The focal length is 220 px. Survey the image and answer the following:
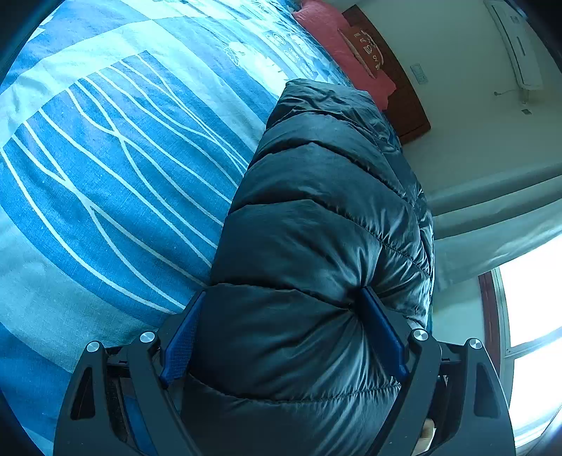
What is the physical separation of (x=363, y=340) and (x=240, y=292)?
6.4 cm

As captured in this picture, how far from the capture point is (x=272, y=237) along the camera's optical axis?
96mm

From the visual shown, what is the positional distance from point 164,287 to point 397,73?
174.3 cm

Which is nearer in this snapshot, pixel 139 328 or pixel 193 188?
pixel 139 328

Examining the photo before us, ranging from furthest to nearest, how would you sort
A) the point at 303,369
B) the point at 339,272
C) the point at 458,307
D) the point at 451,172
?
the point at 451,172
the point at 458,307
the point at 339,272
the point at 303,369

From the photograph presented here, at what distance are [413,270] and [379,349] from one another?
54 mm

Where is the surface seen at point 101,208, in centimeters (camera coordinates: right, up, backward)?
(-8.4, 1.2, -7.2)

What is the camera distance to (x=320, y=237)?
0.095 metres

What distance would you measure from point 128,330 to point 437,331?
0.987 metres

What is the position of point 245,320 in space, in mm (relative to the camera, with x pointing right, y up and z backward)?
(-16, -35, -83)

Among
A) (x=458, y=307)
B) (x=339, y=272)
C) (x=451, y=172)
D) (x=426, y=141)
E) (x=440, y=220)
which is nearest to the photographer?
(x=339, y=272)

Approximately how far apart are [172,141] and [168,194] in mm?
34

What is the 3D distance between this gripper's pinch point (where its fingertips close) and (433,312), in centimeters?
91.1

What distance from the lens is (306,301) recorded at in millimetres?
87

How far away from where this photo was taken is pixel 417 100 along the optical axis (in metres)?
1.161

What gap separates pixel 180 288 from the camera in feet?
0.318

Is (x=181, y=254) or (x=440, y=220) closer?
(x=181, y=254)

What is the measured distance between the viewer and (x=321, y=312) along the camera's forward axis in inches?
3.45

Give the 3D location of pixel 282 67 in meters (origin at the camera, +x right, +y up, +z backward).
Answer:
(-0.002, 0.248, -0.246)

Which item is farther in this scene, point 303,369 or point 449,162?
point 449,162

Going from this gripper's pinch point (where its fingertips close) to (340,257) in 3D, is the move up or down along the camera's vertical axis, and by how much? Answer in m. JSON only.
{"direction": "up", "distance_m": 0.025}

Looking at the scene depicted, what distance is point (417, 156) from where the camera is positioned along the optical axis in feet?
4.191

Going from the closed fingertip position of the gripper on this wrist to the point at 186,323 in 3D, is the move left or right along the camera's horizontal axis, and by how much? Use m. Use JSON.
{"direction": "left", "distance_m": 0.042}

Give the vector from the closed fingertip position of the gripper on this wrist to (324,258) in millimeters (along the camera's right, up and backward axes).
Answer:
(18, 24, 37)

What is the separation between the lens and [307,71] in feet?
1.116

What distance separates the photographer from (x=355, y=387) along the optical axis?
0.078 m

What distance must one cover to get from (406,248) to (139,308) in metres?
0.142
